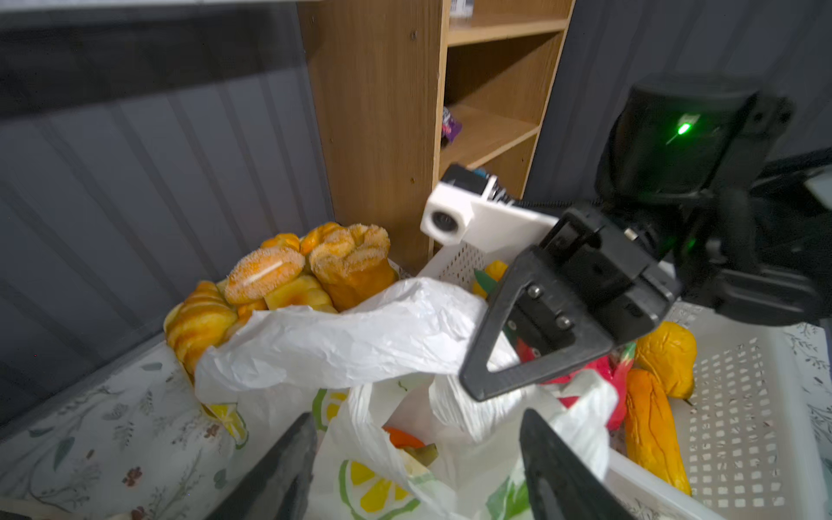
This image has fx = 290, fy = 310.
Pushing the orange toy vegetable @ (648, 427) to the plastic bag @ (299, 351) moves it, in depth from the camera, closer
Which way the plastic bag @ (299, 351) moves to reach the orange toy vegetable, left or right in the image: right.
